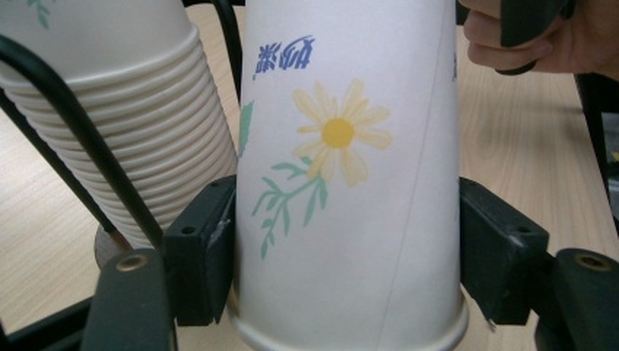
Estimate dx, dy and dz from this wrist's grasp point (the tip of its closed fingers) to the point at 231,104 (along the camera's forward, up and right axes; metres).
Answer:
(0.196, 0.077, -0.086)

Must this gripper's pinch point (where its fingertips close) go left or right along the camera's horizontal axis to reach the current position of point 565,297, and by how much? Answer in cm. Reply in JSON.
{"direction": "right", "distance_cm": 2.9}

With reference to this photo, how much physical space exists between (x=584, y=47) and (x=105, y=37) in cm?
25.1

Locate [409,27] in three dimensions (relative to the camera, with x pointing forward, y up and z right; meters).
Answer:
(0.055, 0.026, 0.017)

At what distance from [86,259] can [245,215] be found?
0.169m

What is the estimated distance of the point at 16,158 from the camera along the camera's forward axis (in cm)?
25.8

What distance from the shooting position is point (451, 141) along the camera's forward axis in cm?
6.3

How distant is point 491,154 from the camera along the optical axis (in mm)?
237

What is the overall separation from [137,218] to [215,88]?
0.214ft

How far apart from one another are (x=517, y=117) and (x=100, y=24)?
11.84 inches

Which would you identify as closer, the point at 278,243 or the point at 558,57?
the point at 278,243

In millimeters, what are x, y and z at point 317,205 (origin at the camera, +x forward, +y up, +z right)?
(57, -5, 1)

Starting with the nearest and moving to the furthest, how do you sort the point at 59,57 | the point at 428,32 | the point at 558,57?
the point at 428,32 < the point at 59,57 < the point at 558,57

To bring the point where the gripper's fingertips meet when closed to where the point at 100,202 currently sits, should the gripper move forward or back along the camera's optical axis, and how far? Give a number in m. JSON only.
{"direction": "forward", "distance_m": 0.031}

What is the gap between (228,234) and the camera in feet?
0.232

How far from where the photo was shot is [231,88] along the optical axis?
0.334m

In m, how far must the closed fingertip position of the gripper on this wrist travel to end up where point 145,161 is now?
0.075

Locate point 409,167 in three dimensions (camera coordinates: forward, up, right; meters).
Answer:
(0.057, 0.002, 0.018)

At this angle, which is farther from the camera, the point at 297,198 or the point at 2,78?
the point at 2,78

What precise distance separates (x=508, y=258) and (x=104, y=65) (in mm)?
121

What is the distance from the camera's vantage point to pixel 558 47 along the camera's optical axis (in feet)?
0.643

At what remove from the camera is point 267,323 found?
0.203 feet

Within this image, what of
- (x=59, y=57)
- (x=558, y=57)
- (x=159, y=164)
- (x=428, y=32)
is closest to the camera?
(x=428, y=32)

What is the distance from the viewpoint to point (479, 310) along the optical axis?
0.150 metres

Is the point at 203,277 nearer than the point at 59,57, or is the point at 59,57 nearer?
the point at 203,277

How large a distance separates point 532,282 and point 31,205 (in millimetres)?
282

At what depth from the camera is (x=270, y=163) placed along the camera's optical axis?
6.0 centimetres
